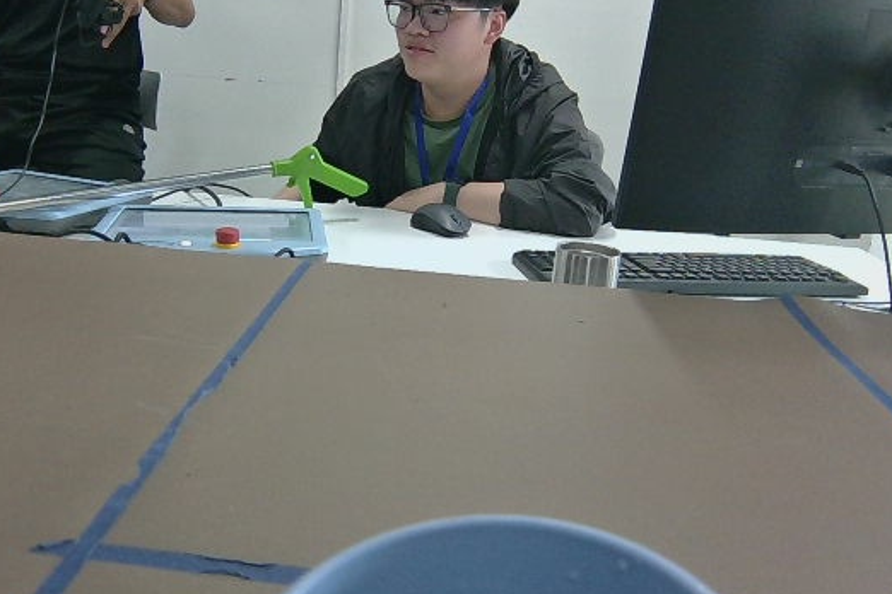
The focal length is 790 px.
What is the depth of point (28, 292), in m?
0.57
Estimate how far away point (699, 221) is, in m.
0.75
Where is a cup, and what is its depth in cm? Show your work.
Position in the image: (583, 265)
Edge pixels: (553, 260), (618, 267)
Span in the image = sqrt((618 - 553)^2 + (267 - 260)^2) = 65 px
Actual span ≈ 5.6 cm
Depth = focal length * actual span / span in the image = 790 * 5.6 / 65 = 68.1 cm
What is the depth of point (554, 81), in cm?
133.3
